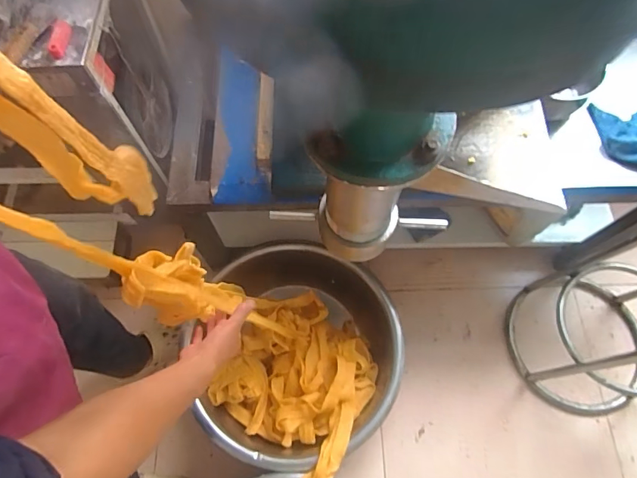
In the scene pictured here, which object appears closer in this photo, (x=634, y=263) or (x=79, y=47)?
(x=79, y=47)

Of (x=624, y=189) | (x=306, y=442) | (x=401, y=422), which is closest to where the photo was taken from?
(x=624, y=189)

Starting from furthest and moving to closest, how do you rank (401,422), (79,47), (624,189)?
1. (401,422)
2. (624,189)
3. (79,47)

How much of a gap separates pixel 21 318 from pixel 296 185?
1.580ft

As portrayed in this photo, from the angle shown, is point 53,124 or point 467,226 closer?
point 53,124

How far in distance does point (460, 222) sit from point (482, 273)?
0.20 meters

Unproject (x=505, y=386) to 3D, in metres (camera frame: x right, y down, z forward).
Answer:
(0.506, 0.400, 1.198)

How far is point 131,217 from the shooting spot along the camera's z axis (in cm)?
126.3

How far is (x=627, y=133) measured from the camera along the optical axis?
84.8 centimetres

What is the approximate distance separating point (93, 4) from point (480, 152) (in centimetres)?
72.7

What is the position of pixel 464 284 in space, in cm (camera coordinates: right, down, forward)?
(42.7, 13.4, 129.0)

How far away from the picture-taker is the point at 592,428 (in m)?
1.16

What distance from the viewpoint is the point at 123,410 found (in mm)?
427

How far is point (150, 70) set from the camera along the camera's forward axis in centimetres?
109.8

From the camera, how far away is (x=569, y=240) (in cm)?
122.8

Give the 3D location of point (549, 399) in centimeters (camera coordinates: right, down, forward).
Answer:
(61.5, 42.9, 118.6)

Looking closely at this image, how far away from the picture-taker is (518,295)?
1277mm

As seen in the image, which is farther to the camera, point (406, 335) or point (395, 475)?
point (406, 335)

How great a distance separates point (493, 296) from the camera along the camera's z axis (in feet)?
4.21

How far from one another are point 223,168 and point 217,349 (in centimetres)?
40.1

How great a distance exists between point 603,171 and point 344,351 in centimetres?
68.2

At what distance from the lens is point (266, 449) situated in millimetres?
1033

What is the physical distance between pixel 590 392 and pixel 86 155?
1.33m
